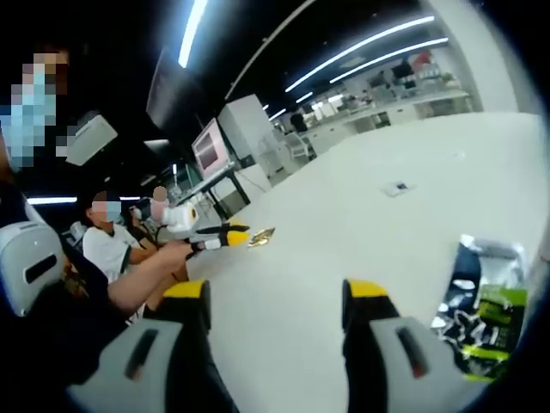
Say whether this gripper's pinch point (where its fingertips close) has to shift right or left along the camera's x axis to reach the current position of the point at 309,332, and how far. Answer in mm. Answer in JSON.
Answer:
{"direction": "right", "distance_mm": 28}

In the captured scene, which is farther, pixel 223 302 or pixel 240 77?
pixel 240 77

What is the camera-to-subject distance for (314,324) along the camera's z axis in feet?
0.543

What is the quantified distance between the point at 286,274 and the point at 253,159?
4.680 metres

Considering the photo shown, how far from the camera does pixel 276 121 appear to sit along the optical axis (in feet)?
16.523

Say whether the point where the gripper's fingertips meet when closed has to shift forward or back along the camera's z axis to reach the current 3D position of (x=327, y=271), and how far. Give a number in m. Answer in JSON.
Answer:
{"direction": "forward", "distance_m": 0.105}

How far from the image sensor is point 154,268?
322 millimetres

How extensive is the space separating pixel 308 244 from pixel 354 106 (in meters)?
5.369

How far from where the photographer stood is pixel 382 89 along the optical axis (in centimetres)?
350.1

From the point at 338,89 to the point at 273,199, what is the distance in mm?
5234

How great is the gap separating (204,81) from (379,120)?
3491mm

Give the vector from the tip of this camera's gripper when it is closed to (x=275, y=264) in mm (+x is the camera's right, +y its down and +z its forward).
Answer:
(-9, 52, 180)

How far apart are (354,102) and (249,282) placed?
17.958 feet

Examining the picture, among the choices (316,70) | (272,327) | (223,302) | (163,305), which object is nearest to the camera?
(163,305)

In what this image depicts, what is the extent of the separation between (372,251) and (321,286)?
84 millimetres

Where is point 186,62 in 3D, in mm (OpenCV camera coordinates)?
(-1177, -1907, 1660)

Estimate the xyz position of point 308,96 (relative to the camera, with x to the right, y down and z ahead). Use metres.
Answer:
(1.003, -3.162, 4.611)

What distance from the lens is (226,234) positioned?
38.7 cm

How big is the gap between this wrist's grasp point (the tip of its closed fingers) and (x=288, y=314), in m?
0.109

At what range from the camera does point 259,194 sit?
2295 millimetres

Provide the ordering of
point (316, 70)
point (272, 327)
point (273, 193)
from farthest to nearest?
point (316, 70) → point (273, 193) → point (272, 327)

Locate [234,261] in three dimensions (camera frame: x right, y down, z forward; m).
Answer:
(-0.090, 0.131, 0.386)

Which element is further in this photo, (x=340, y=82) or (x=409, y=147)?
(x=340, y=82)

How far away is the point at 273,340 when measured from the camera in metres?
0.167

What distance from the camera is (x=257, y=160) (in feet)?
15.486

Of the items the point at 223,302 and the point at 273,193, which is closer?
the point at 223,302

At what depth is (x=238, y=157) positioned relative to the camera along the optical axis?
5275 mm
